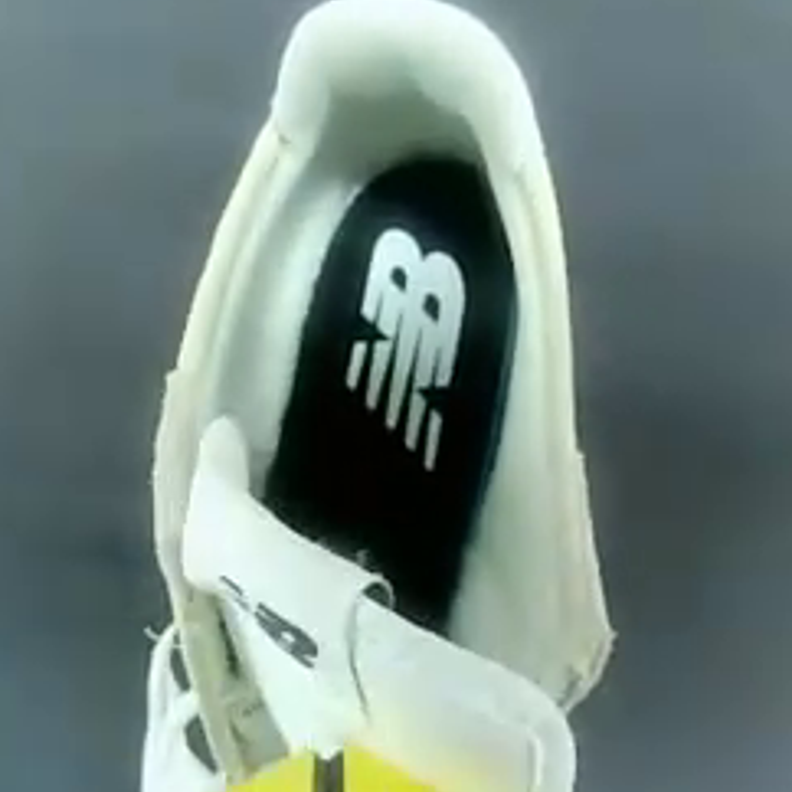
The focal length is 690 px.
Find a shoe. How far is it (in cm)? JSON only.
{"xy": [378, 325], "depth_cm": 17.6}
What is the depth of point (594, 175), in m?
0.207
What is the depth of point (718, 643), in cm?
20.2
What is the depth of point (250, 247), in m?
0.140
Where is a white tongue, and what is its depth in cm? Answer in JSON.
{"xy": [348, 675], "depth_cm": 11.8}
